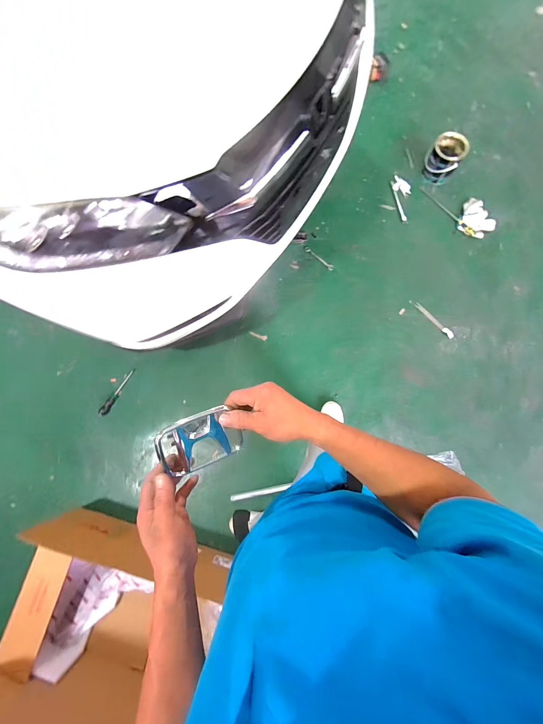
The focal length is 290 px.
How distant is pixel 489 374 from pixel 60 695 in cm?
212.0

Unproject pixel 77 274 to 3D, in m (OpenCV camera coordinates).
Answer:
(-0.693, -0.313, 1.044)

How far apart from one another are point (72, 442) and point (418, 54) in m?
2.781

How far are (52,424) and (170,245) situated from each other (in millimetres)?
1244

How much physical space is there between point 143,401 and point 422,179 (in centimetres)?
185.3

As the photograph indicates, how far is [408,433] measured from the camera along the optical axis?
4.668ft

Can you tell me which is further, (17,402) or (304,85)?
(17,402)

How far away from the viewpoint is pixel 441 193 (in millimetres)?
1539

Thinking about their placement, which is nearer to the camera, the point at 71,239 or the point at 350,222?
the point at 71,239

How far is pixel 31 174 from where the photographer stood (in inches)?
41.36

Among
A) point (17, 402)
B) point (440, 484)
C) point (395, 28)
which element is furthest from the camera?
point (395, 28)

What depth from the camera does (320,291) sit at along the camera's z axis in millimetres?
1502

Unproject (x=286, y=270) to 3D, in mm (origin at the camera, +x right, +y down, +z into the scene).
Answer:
(77, -477, 1530)

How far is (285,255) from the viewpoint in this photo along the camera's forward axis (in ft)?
5.000

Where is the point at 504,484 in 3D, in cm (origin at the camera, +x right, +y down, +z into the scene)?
(103.7, 54.4, 129.8)

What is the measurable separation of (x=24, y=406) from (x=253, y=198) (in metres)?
1.587

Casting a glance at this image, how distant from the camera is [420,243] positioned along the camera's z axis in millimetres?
1587

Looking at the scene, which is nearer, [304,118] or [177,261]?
[304,118]

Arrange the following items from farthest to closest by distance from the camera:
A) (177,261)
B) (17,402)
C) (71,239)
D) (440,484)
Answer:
1. (17,402)
2. (177,261)
3. (71,239)
4. (440,484)

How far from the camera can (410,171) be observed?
1.559 meters

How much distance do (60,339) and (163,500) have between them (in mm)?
1551

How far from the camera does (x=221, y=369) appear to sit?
4.911ft

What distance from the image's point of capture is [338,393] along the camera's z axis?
1.420m
